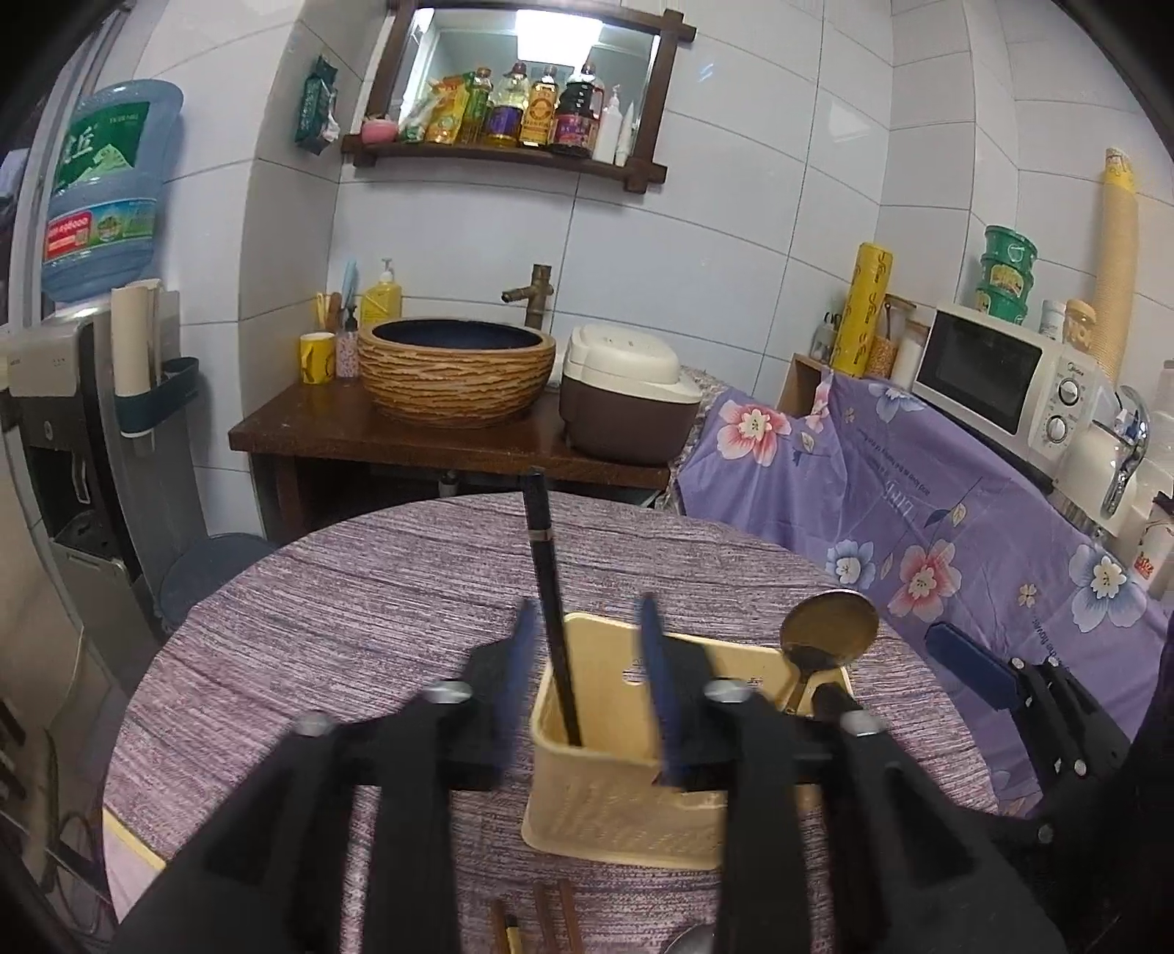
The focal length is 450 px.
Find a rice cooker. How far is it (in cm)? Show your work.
Pixel: (629, 405)
Endpoints: (561, 380), (696, 414)
Size in pixels = √((696 - 561)² + (414 - 380)²) = 139 px
Physical size ≈ 22.3 cm
Depth = focal length × physical size / size in pixels = 450 × 22.3 / 139 = 72.2 cm
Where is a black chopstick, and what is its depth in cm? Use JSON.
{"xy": [536, 498], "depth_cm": 14.5}
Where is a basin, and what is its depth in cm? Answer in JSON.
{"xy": [442, 372], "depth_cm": 65.6}
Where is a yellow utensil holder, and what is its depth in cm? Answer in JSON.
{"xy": [596, 803], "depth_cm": 16.2}
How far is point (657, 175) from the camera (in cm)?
86.5
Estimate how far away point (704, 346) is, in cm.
113.9
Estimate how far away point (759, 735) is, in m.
0.065
